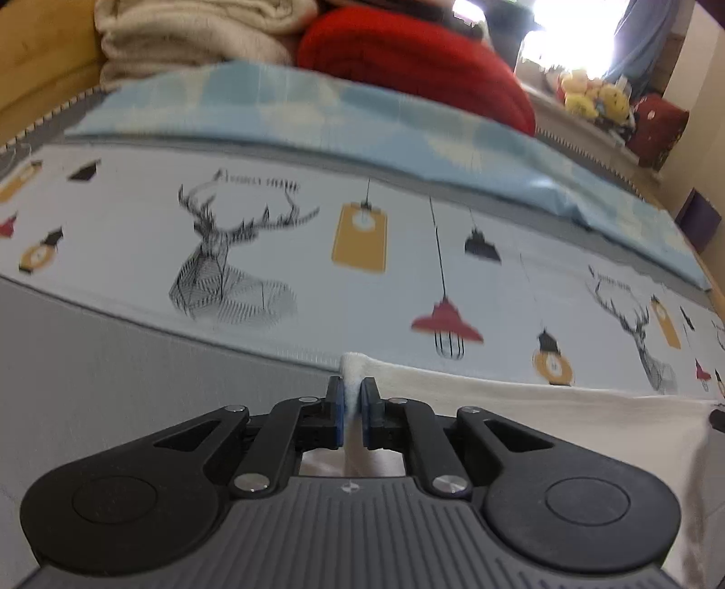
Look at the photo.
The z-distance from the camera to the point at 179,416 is 22.4 cm.
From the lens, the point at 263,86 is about 55.2 cm away.
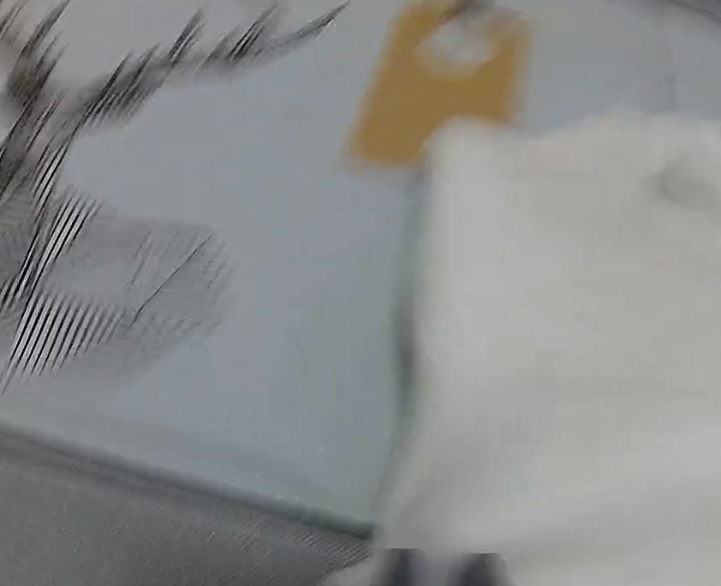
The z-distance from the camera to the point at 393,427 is 19.3 cm.
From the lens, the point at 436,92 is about 26.7 cm away.
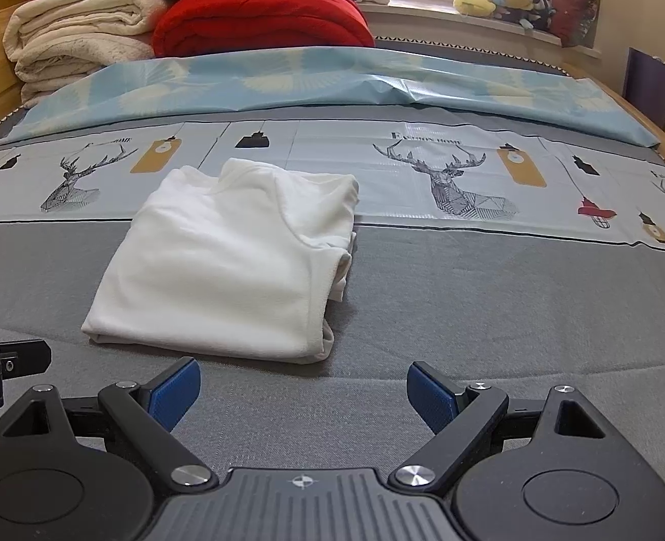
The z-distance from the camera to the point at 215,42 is 82.0 cm.
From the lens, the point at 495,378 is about 30.0 cm away.
